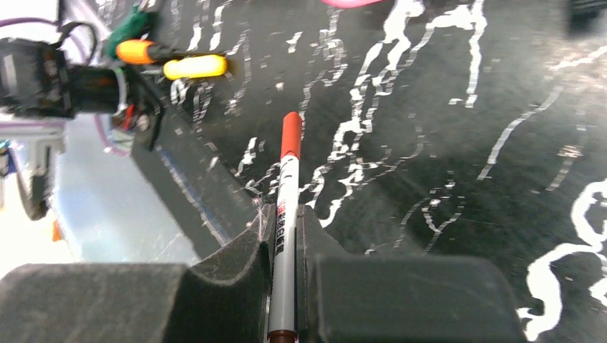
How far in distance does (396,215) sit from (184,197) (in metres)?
0.26

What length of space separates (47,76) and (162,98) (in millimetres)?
114

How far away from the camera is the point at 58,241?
2254 millimetres

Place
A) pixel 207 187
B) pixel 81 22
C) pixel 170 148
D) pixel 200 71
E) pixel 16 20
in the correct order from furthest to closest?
pixel 16 20
pixel 81 22
pixel 170 148
pixel 207 187
pixel 200 71

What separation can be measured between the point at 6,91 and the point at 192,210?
0.708 feet

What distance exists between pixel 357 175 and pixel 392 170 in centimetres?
2.6

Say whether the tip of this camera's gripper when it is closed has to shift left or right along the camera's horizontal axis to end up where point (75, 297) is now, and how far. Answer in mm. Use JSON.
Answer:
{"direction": "left", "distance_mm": 16}

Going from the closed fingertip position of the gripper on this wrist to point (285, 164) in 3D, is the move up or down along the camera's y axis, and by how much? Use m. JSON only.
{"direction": "up", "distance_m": 0.023}

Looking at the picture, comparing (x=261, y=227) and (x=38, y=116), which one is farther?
(x=38, y=116)

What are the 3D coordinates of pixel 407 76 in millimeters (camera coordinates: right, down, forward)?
(61, -58, 182)

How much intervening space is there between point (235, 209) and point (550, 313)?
0.804 feet

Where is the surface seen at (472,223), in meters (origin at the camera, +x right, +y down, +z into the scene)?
(0.092, 0.027, 0.168)

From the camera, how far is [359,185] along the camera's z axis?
0.21 metres

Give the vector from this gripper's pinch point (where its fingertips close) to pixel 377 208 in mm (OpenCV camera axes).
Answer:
(56, 5, 55)

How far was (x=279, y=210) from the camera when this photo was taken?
14.2 cm

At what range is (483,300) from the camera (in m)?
0.03

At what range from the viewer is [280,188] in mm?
155

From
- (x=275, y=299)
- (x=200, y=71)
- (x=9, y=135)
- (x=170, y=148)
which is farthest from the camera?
(x=9, y=135)

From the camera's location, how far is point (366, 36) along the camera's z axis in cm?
19.6

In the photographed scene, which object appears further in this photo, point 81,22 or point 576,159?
point 81,22

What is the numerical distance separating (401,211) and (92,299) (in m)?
0.18

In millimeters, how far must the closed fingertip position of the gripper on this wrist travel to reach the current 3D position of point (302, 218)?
32

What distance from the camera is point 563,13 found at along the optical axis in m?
0.14

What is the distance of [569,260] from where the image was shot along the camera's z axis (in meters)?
0.14

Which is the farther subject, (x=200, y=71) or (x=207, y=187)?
(x=207, y=187)

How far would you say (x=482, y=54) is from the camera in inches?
6.17

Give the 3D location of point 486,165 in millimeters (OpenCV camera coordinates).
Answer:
(95, -5, 161)
